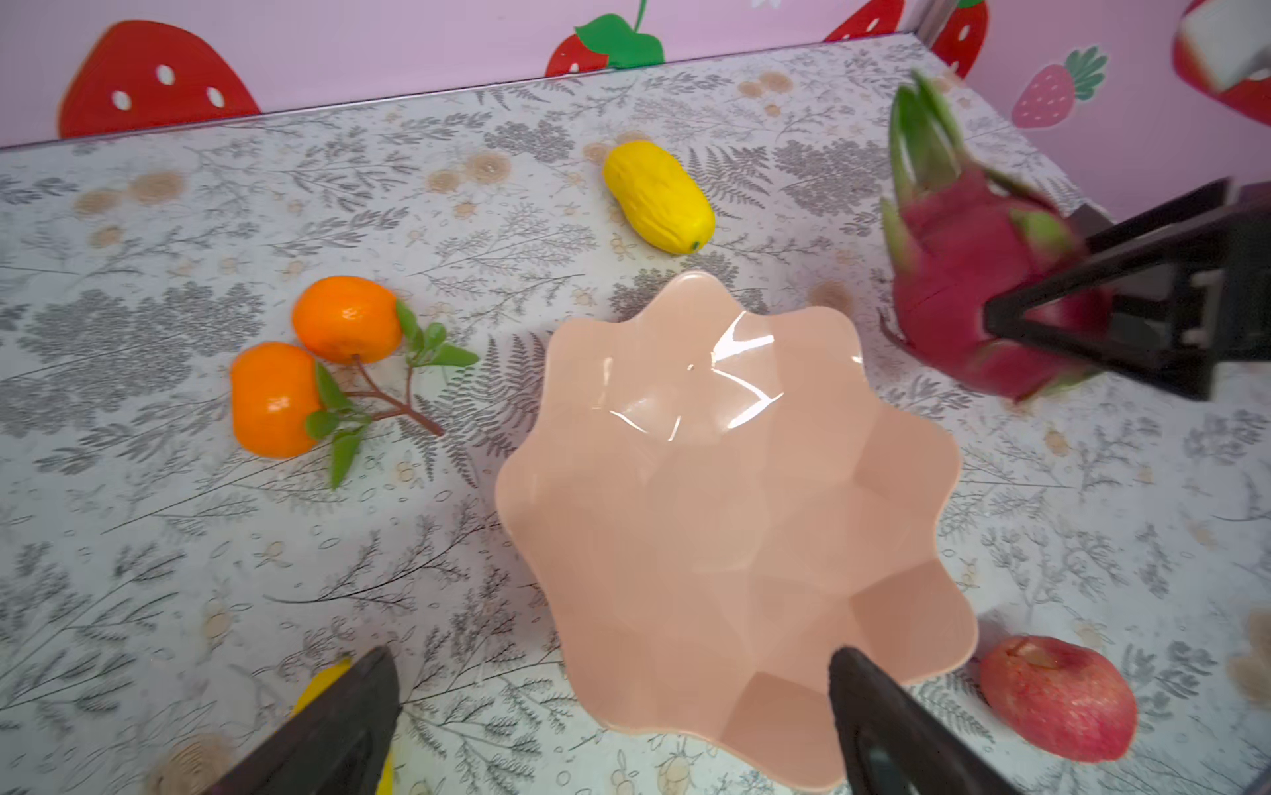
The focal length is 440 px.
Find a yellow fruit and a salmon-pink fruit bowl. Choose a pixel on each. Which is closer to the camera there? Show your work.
Yellow fruit: at (664, 203), depth ≈ 33.7 cm
Salmon-pink fruit bowl: at (721, 495), depth ≈ 28.2 cm
Depths: 28.2 < 33.7
Closer to the camera: salmon-pink fruit bowl
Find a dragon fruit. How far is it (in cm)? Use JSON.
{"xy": [977, 236], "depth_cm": 21.8}
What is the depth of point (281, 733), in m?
0.07
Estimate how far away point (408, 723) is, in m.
0.23
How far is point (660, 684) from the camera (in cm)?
21.2
